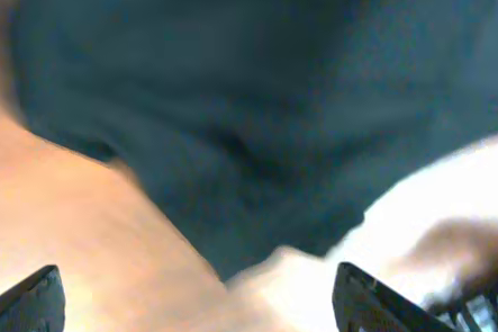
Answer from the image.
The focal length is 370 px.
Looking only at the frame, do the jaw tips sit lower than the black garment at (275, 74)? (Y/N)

Y

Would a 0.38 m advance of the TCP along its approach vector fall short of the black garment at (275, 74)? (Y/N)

N

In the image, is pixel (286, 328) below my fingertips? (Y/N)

Y

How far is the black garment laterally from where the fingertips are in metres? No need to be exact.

right 0.07

